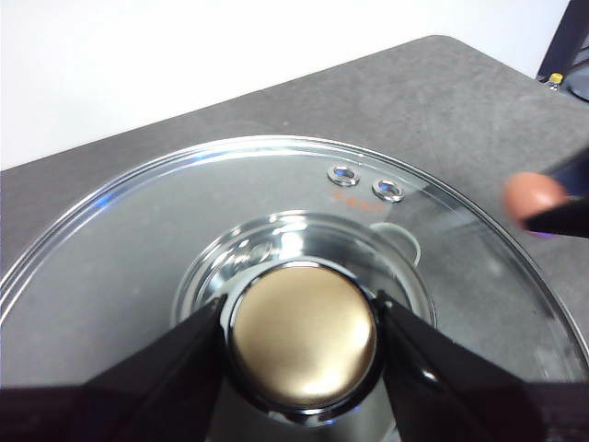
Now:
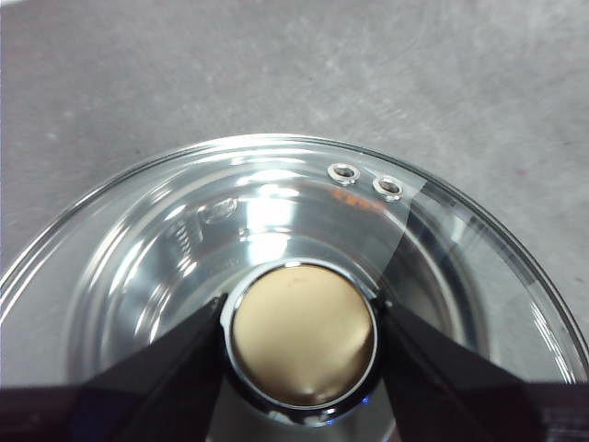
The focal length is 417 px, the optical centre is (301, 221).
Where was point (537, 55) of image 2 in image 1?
[500, 152]
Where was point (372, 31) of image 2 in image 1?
[368, 143]
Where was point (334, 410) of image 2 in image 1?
moved
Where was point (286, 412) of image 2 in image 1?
moved
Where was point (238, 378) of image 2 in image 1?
moved
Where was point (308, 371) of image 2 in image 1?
moved
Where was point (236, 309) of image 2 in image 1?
moved
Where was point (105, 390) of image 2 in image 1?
on the gripper
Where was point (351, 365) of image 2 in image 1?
moved
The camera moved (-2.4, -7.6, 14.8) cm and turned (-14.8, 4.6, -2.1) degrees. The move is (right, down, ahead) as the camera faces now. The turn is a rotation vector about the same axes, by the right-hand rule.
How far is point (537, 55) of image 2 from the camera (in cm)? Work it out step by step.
Match in image 1: (500, 152)
Lens distortion: small
With the camera's turn undone = (500, 152) rotated by (14.8, -4.6, 2.1) degrees = (478, 46)
Shift in x = 478 - 537 = -59 px
Pixels from centre = 478 - 301 = 177 px
Depth = (focal length * move right - pixels from centre * move ahead) / shift = (417 * (-2.4) - 177 * 14.8) / (-59) = (-1000.8 - 2619.6) / (-59) = -3620.4 / (-59) = 61.4 cm
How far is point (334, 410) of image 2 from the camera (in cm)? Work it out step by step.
Match in image 1: it moved, so can't triangulate
Depth by eye ~ 9.9 cm
